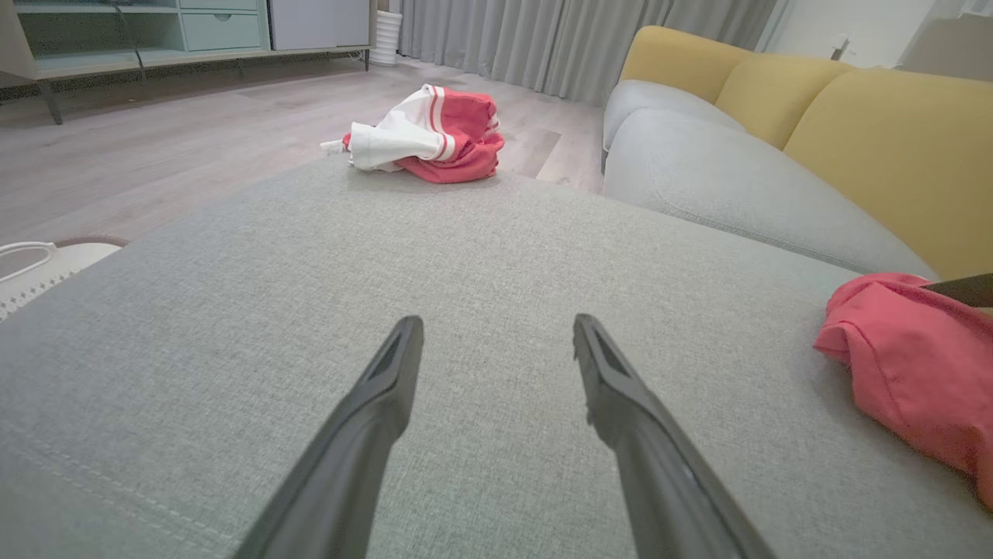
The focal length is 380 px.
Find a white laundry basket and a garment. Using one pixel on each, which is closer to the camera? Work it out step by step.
White laundry basket: pixel (388, 20), depth: about 273.0 cm
Garment: pixel (436, 138), depth: about 37.7 cm
Depths: 37.7 < 273.0
Closer: garment
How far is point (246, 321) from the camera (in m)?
0.22
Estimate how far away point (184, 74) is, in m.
1.80
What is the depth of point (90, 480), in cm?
16.0
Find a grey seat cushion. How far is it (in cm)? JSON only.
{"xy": [698, 171], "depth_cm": 73.6}
